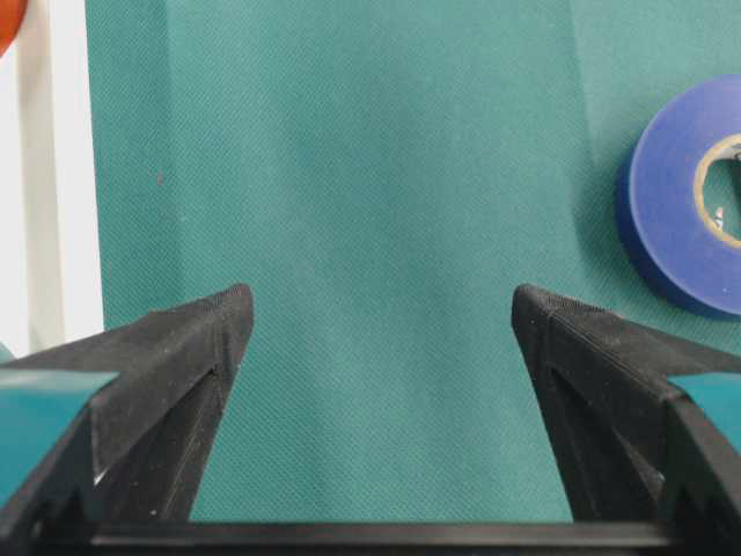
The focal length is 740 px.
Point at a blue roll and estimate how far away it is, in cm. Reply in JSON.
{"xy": [666, 220], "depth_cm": 21.9}
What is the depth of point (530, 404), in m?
0.23
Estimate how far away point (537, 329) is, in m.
0.14
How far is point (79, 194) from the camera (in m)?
0.21
